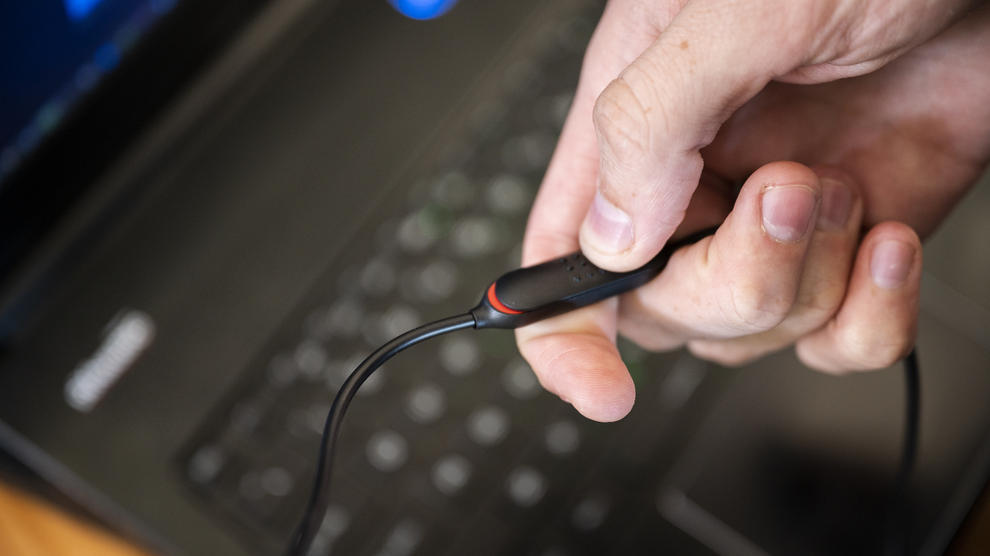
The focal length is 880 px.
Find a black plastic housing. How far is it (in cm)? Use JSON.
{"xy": [562, 287], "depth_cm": 20.9}
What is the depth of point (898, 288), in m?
0.219
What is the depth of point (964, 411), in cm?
26.4
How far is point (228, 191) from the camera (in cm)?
26.6
